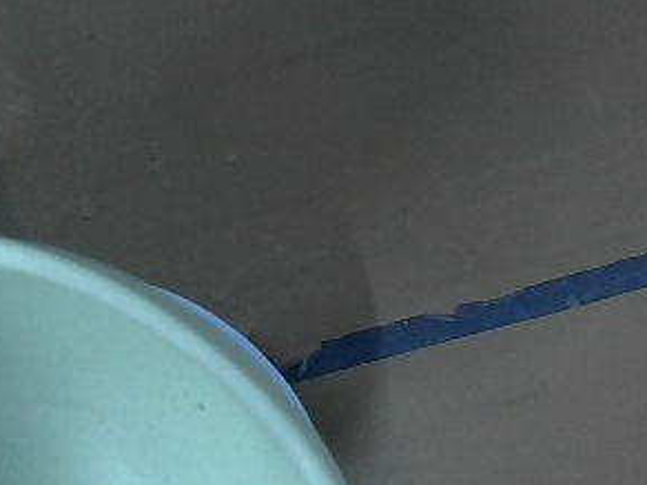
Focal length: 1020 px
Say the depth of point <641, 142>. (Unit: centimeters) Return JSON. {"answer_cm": 29.1}
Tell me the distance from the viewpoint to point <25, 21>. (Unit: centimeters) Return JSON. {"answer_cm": 27.7}
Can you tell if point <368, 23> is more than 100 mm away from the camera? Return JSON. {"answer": true}
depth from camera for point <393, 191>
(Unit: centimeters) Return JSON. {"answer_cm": 28.9}
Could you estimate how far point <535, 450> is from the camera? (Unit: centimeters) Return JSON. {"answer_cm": 30.3}
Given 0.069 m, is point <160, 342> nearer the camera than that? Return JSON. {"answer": false}
